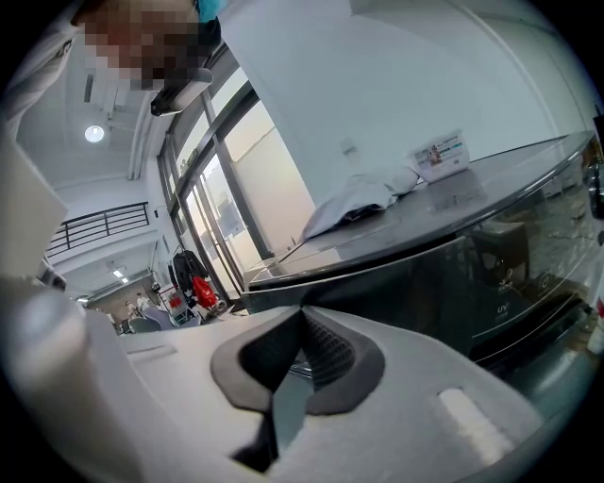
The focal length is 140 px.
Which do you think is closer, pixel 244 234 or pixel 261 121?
pixel 261 121

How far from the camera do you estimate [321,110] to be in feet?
2.560

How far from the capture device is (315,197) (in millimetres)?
957

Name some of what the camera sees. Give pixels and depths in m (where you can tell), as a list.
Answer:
- small card (441, 152)
- white cloth (363, 203): 0.232 m

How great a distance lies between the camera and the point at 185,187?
2183 mm

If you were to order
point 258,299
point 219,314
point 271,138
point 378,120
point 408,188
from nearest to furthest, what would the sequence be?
point 258,299 → point 408,188 → point 378,120 → point 271,138 → point 219,314

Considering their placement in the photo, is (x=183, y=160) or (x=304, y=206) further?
(x=183, y=160)

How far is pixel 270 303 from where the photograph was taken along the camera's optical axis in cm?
12.7

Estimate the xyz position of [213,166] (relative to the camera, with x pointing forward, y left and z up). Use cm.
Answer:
(178.2, 129.9, 105.1)

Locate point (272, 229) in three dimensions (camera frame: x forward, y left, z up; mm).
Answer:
(1639, 346, 93)

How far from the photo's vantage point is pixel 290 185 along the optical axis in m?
1.390

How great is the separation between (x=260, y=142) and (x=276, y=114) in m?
0.584

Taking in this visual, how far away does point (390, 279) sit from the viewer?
0.287ft

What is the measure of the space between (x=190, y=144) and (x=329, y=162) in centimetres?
281.5

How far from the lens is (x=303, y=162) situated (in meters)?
0.929

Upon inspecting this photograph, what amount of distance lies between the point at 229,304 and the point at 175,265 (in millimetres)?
1240

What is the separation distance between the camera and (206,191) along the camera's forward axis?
1992 mm

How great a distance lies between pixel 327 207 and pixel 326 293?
0.213 meters
